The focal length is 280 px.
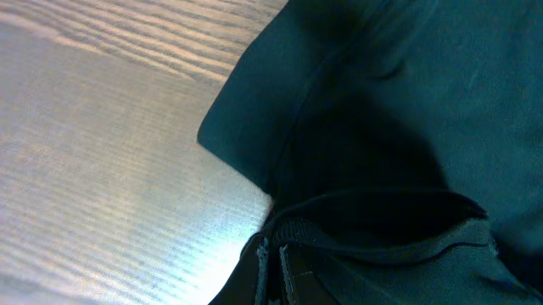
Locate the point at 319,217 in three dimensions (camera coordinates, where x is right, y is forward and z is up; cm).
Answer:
(3.4, 20.5, -4.8)

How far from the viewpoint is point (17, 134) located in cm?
22.4

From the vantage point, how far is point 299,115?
0.711ft

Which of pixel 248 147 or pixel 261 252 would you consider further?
pixel 248 147

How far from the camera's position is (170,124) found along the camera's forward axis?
221mm

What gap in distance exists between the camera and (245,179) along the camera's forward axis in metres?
0.214

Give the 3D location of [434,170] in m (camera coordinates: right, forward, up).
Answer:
(0.120, 0.205, -0.014)

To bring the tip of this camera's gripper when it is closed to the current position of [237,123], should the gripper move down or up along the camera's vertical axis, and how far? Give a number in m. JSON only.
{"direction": "up", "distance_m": 0.057}

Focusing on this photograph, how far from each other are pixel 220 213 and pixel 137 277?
80 mm

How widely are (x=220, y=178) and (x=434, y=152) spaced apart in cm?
16.5

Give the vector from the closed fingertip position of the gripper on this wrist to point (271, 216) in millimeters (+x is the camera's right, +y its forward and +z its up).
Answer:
(-1, 115, -15)

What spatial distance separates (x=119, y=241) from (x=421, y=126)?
0.817ft

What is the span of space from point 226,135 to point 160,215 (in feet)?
0.266

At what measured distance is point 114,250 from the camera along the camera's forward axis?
211mm

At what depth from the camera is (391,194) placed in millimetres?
204

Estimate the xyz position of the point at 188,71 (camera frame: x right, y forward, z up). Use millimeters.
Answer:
(-70, 226, 67)

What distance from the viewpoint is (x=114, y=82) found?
0.743 feet

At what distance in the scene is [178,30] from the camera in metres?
0.230

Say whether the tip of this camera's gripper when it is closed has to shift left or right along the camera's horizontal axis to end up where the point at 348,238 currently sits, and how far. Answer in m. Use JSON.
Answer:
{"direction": "right", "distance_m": 0.056}

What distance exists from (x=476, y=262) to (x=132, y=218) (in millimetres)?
259

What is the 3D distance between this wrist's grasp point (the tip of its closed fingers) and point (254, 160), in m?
0.122

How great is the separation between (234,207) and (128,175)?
0.089 m

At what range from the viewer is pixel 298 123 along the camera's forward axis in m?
0.216
